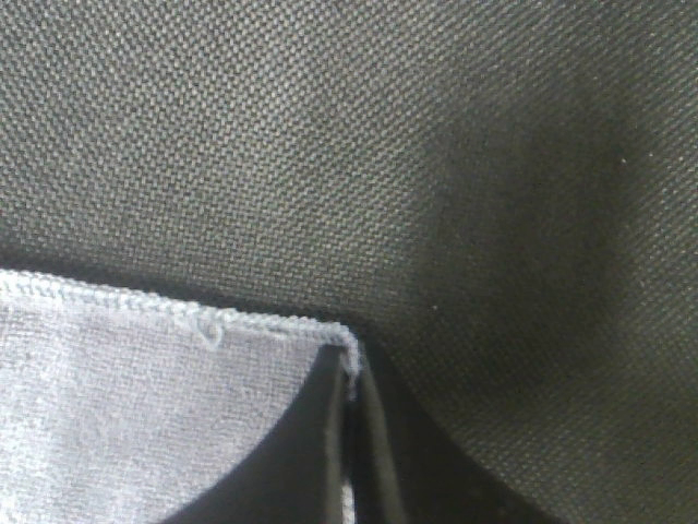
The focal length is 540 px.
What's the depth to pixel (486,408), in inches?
5 in.
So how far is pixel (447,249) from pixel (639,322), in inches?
2 in.
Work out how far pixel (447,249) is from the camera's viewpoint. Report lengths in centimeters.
12 cm.
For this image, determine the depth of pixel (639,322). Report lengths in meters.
0.12 m.
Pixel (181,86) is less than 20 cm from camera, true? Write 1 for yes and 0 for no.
1
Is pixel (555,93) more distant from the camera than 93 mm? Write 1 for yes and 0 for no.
1
